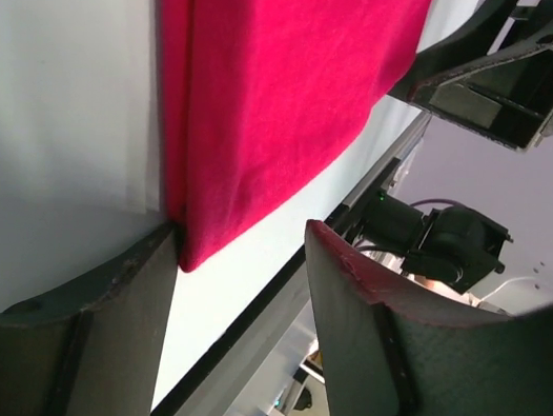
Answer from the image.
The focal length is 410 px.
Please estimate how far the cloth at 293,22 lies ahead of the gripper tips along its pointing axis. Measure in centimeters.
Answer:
4.1 centimeters.
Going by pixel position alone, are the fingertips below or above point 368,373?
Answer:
Above.
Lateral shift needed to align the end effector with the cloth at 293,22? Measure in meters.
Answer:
Right: 0.018 meters.
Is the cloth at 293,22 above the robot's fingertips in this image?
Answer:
Yes.
